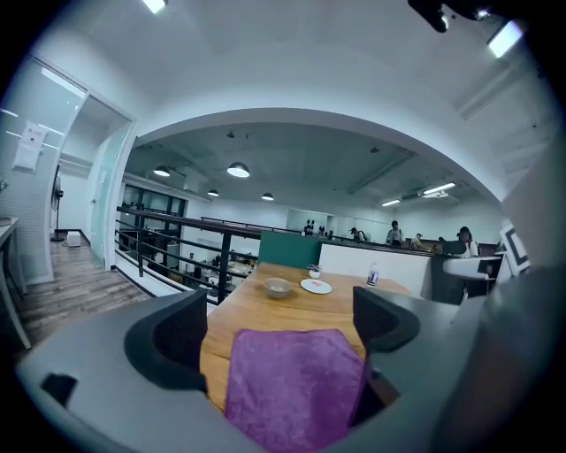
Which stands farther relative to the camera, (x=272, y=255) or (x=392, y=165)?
(x=392, y=165)

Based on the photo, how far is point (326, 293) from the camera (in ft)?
1.892

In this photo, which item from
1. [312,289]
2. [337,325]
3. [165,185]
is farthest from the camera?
[165,185]

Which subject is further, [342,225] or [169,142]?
[342,225]

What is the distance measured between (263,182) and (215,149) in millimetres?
2324

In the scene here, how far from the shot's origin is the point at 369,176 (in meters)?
3.840

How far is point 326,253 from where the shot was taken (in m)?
0.894

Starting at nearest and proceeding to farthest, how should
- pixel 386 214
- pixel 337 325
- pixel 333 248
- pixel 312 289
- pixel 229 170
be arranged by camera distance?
pixel 337 325 → pixel 312 289 → pixel 333 248 → pixel 229 170 → pixel 386 214

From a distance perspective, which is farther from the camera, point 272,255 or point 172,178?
point 172,178

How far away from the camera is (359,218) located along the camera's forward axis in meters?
5.210

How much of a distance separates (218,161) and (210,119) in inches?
134.99

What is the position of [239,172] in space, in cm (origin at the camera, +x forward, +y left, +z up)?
(285.3, 97.0, 123.3)

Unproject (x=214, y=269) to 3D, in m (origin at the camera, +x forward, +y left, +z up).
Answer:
(1.107, 0.612, -0.400)

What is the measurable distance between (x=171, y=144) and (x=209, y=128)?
1.735m

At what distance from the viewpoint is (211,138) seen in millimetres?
2992

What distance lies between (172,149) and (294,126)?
13.160ft

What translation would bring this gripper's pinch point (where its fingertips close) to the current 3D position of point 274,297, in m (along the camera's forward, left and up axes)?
(0.369, 0.035, -0.227)

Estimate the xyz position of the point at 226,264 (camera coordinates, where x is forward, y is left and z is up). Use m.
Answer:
(1.106, 0.485, -0.350)

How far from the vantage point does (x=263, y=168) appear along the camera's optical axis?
4.469 m

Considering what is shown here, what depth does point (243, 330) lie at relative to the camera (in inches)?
11.49

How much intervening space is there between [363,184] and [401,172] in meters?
1.314

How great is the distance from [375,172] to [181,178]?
6.741 m

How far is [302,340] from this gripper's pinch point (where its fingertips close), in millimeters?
307

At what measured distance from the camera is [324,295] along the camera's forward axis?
557mm

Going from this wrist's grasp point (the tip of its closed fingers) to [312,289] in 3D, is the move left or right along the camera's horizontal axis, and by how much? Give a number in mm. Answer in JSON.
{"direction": "right", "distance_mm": 141}

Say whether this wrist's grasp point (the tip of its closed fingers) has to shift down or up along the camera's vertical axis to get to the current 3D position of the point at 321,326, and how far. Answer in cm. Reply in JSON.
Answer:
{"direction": "down", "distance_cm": 26.0}

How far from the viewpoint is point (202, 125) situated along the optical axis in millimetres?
1258
